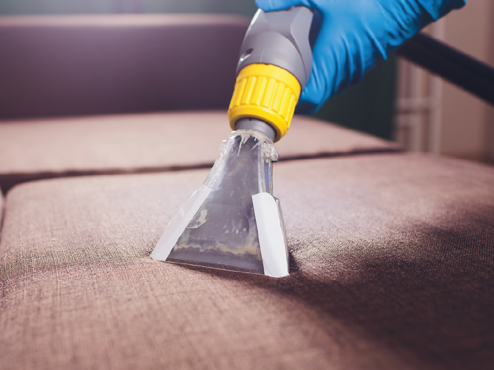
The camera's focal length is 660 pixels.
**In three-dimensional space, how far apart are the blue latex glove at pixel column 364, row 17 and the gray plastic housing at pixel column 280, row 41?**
~0.138m

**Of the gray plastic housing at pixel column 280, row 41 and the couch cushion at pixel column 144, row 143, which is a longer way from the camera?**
The couch cushion

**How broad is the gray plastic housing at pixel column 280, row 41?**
~0.053m

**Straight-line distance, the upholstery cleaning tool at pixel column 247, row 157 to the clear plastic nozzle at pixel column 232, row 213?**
~0.045m

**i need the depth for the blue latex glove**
~0.619m

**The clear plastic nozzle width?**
~0.107m

